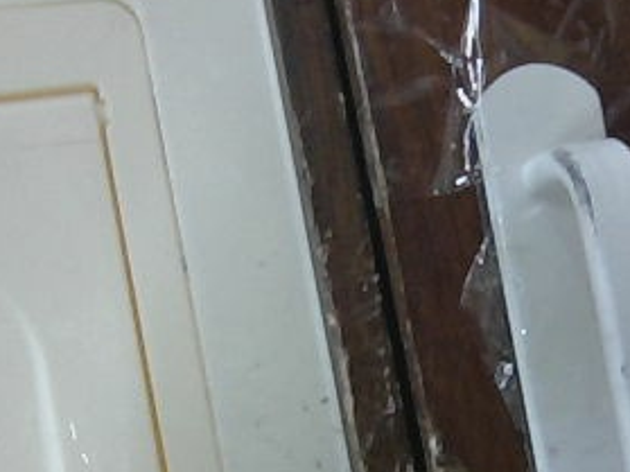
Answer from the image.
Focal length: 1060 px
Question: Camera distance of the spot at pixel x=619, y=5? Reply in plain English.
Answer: From where the picture was taken, the spot at pixel x=619, y=5 is about 23.3 centimeters away.

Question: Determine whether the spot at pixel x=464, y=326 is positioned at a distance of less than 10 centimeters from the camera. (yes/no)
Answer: no

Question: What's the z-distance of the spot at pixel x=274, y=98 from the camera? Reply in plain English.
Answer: The depth of the spot at pixel x=274, y=98 is 23.7 centimeters.

